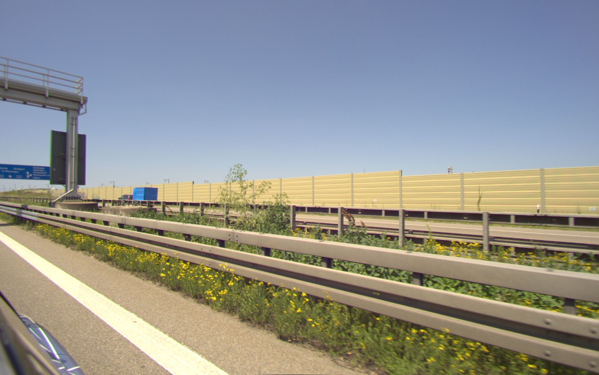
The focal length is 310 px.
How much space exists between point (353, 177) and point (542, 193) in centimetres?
1490

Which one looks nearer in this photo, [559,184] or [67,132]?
[67,132]

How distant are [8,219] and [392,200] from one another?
27056 mm

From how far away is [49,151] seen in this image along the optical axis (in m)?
16.1

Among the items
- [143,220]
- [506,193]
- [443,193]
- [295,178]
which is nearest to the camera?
[143,220]

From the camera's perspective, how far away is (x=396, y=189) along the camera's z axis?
2807 cm

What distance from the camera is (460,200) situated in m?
24.6

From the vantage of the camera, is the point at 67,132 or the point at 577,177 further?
the point at 577,177

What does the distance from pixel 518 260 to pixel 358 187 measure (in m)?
28.7

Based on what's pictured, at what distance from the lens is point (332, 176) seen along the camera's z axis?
32.8 m

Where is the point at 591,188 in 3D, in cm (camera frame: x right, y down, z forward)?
(1877, 15, 1966)

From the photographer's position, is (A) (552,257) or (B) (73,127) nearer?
(A) (552,257)

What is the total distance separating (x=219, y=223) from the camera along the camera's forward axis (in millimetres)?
8609

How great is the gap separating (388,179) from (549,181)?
11450mm

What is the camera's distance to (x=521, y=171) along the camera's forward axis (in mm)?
22068

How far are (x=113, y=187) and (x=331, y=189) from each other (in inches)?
2464

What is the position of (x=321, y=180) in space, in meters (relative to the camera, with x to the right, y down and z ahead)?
(2.89, -0.66, 33.61)

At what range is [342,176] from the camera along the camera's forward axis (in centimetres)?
3199

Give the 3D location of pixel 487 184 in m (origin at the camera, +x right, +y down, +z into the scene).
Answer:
(14.51, -0.17, 23.43)

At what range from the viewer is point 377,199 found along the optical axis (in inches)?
1152

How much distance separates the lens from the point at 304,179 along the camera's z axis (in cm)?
3527

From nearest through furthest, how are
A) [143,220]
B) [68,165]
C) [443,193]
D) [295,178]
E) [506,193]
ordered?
[143,220] < [68,165] < [506,193] < [443,193] < [295,178]

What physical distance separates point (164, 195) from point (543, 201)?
119ft
